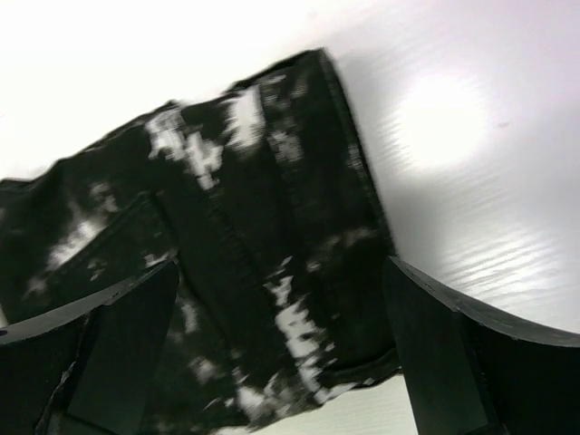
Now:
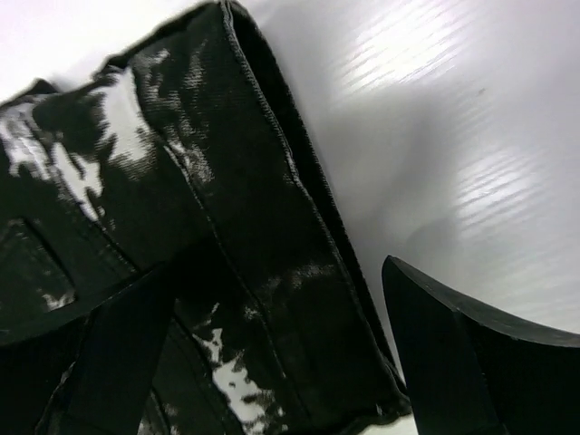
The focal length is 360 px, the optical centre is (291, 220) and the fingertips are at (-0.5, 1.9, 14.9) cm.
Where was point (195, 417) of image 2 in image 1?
[256, 356]
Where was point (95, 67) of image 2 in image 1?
[224, 88]
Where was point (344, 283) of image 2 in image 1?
[385, 244]
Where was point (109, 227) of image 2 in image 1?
[219, 193]
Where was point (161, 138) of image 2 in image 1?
[268, 130]
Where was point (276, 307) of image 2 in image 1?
[334, 260]
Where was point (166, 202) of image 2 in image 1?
[260, 177]
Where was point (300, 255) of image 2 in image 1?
[354, 220]
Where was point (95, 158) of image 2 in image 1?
[220, 142]
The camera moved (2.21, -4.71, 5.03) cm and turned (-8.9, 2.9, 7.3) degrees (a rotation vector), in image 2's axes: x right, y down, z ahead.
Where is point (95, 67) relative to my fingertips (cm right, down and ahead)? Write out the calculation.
Match in image 1: (224, 88)
Lens distortion: small
Corrected for the turn = (224, 88) rotated by (8.9, -2.9, -7.3) degrees = (178, 30)
Disparity in x = 178 - 95 = 83 px
Pixels from centre = 178 - 291 = -113 px
Depth = (focal length * move right - pixels from centre * move ahead) / disparity = (360 * 2.21 - (-113) * 5.03) / 83 = (795.6 - (-568.39)) / 83 = 1363.99 / 83 = 16.4 cm
Right of the camera ~ -9.1 cm
Down from the camera ~ -7.1 cm
From the fingertips = (right, down, depth) - fingertips = (-9.1, -7.1, 16.4) - (-0.5, 1.9, 14.9) = (-8.6, -9.0, 1.5) cm
If I closed now, would that point be between the fingertips? no
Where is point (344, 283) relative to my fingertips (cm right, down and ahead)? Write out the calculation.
Match in image 1: (385, 244)
Lens distortion: small
Corrected for the turn = (385, 244) rotated by (8.9, -2.9, -7.3) degrees = (365, 177)
Disparity in y = 177 - 283 = -106 px
Pixels from centre = 177 - 220 = -43 px
Depth = (focal length * move down - pixels from centre * move ahead) / disparity = (360 * (-4.71) - (-43) * 5.03) / (-106) = (-1695.6 - (-216.29)) / (-106) = -1479.31 / (-106) = 14.0 cm
Right of the camera = (x - centre x) * depth / focal length = (344 - 291) * 14.0 / 360 = 2.1 cm
Down from the camera = (y - centre y) * depth / focal length = (283 - 220) * 14.0 / 360 = 2.5 cm
From the fingertips = (right, down, depth) - fingertips = (2.1, 2.5, 14.0) - (-0.5, 1.9, 14.9) = (2.6, 0.6, -0.9) cm
If I closed now, would that point be between the fingertips? maybe
